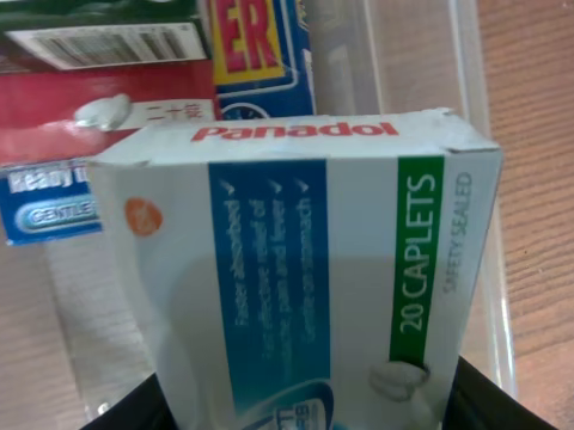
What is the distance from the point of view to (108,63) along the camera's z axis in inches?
3.25

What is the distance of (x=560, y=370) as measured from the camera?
186 mm

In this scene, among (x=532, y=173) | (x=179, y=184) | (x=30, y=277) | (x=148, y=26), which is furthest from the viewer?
(x=532, y=173)

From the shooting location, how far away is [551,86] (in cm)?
17.3

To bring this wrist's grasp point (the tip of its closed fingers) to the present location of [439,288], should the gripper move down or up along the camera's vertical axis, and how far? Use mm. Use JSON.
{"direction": "up", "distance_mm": 24}

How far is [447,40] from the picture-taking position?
166mm

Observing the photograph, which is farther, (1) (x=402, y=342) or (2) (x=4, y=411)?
(2) (x=4, y=411)

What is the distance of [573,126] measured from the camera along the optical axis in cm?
17.6

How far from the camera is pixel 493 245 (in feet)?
0.579

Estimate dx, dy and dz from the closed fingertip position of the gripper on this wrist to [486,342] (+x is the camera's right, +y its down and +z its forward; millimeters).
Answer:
(91, 27, 85)

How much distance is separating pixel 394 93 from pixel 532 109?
0.225ft

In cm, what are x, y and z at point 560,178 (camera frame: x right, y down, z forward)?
(13.1, -1.7, 17.7)

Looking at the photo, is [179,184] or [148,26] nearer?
[179,184]

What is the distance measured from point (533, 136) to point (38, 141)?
191 mm

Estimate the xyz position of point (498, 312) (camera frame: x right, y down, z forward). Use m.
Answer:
(0.101, 0.047, 0.179)

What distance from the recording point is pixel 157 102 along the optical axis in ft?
0.293

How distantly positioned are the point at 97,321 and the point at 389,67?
0.526ft

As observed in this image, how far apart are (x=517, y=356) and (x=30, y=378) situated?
216 millimetres

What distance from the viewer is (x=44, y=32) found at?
70 mm

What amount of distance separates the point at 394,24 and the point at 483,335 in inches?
5.83

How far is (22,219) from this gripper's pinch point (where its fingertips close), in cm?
8.7

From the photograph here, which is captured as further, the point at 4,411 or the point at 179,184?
the point at 4,411

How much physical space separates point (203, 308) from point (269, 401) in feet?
0.063

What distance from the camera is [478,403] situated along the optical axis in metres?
0.059

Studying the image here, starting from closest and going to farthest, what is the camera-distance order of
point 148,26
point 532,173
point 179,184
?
point 179,184 < point 148,26 < point 532,173

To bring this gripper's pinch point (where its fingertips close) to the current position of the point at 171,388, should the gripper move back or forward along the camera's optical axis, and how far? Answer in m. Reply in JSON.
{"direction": "back", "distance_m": 0.035}

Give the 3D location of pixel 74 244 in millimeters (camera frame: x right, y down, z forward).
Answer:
(-83, 12, 156)
